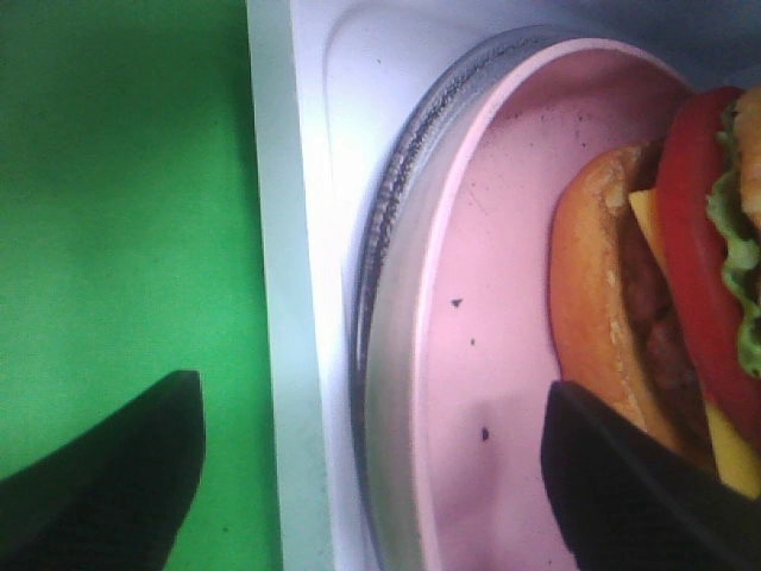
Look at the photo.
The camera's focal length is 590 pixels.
For the jaws to reach the burger at (666, 287), they need to travel 6.9cm to the right, 1.6cm up and 2.9cm forward.
